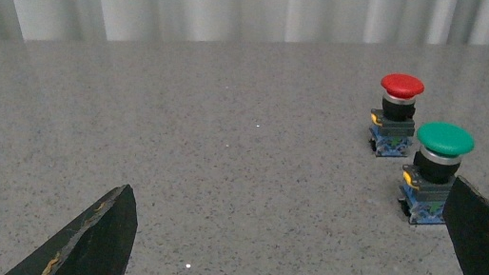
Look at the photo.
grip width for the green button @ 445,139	3.7 centimeters.
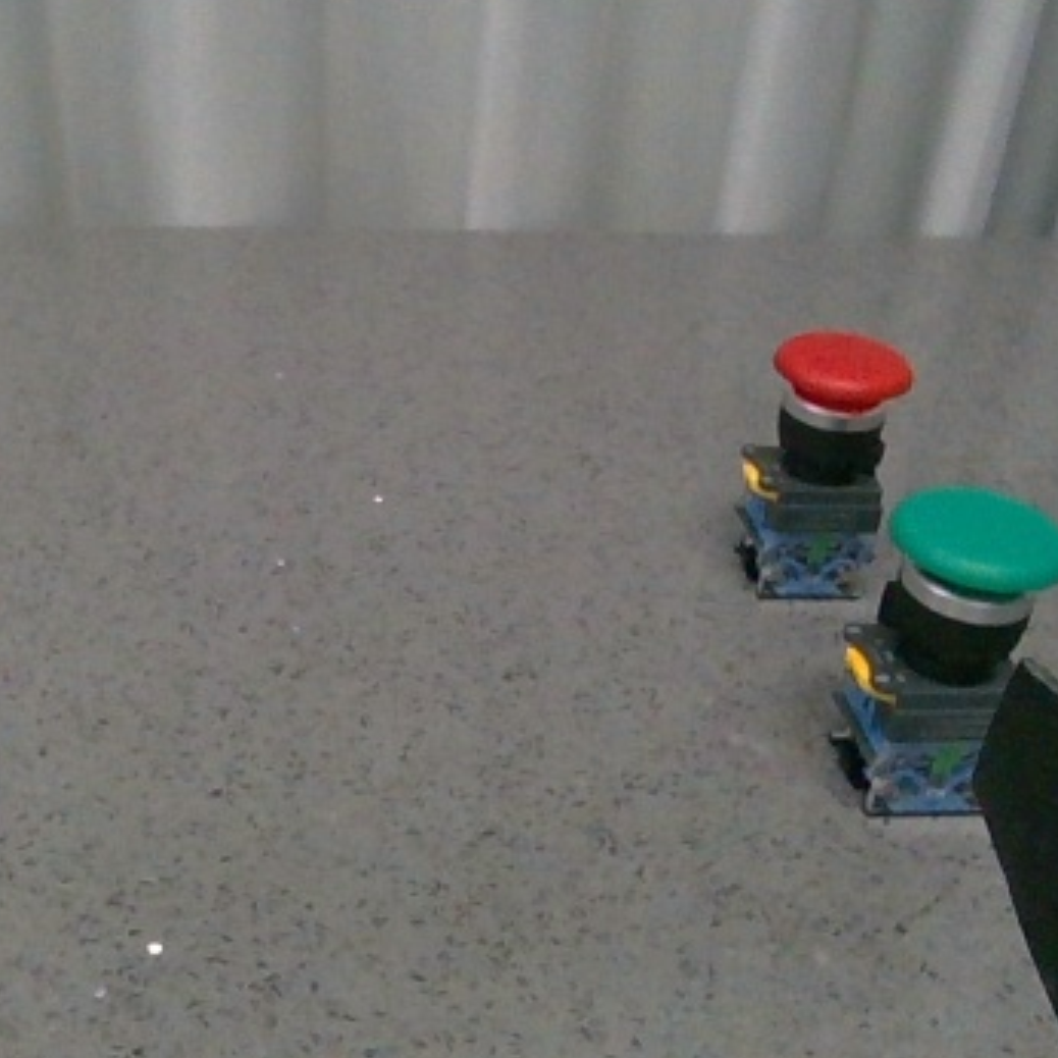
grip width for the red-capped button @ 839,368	3.6 centimeters.
